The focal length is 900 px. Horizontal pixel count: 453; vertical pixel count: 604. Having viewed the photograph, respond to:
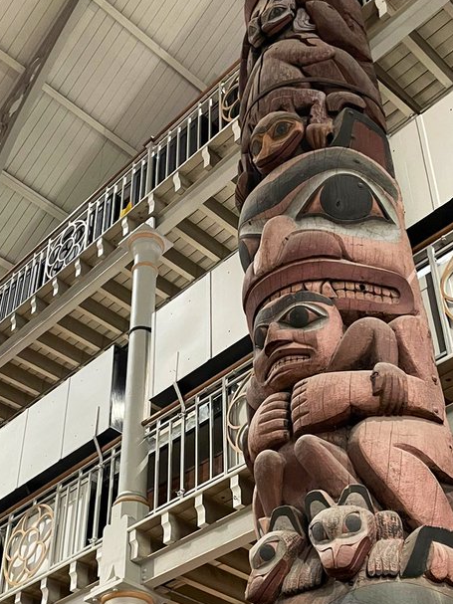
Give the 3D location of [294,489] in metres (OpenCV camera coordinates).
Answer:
(0.23, 0.62, 2.96)

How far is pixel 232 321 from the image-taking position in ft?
27.6

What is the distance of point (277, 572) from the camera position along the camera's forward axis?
8.46 ft

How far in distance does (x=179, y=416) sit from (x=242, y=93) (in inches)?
141

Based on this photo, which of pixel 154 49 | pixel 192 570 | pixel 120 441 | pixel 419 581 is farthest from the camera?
pixel 154 49

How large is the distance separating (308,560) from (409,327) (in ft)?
3.59

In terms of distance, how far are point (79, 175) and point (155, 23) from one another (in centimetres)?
293

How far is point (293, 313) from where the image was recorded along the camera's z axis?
10.8ft

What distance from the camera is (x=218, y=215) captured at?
37.0ft

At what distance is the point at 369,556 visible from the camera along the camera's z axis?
2.42 metres

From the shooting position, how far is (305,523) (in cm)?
272

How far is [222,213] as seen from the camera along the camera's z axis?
1127 cm

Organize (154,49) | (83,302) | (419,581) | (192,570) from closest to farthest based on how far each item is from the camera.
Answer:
1. (419,581)
2. (192,570)
3. (83,302)
4. (154,49)

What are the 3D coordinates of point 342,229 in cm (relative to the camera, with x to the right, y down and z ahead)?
(45, -28, 362)

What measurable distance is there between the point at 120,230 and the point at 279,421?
821cm

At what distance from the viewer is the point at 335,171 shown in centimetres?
382

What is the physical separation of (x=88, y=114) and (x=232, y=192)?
6002 mm

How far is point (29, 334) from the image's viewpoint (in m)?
12.5

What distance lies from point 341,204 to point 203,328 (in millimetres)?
5086

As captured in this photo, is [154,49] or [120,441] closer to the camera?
[120,441]

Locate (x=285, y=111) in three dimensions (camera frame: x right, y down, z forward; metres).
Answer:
(0.27, -0.87, 4.38)

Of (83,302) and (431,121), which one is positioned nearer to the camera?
(431,121)
